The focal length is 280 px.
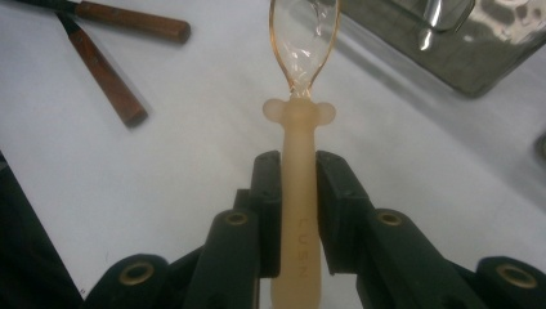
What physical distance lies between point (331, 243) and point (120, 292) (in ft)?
0.157

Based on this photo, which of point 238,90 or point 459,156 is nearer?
point 459,156

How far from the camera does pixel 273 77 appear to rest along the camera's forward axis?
189mm

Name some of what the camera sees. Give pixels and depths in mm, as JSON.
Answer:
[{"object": "translucent peach spoon", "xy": [303, 129], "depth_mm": 86}]

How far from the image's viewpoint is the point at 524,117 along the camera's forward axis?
160mm

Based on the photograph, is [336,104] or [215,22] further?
[215,22]

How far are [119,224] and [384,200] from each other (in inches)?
6.25

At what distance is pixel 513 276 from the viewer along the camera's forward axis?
0.052 meters

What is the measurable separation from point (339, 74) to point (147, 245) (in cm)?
16.0

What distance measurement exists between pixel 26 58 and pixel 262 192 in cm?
26.0

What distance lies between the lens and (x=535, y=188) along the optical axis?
0.148 m

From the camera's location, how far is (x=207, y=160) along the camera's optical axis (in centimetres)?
17.7

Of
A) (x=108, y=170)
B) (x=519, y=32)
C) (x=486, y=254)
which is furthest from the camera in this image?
(x=108, y=170)

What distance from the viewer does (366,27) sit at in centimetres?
18.7

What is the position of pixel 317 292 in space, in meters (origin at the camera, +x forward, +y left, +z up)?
(0.078, -0.012, -0.039)

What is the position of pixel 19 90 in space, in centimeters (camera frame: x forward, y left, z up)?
(21.4, 19.4, 4.9)

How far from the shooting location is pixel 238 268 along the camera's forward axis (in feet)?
0.170

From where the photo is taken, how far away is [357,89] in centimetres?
17.9
